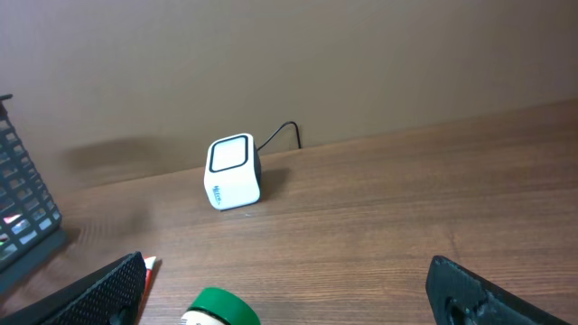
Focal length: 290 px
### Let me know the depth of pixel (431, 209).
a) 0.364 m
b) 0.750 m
a

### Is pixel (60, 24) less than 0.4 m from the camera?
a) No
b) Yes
a

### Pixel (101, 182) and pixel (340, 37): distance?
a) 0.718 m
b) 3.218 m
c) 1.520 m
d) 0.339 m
a

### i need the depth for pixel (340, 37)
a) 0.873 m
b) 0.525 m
b

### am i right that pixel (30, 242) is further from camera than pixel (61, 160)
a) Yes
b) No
b

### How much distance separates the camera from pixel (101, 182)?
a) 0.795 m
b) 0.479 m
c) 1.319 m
a

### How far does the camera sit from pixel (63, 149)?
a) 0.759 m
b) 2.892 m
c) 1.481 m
a

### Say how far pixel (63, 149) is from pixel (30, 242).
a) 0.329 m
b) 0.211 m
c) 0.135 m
a

